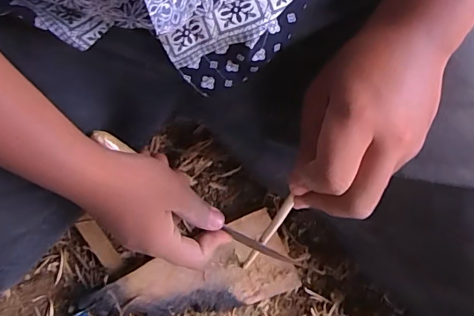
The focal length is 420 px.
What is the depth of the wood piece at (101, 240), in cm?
43.8
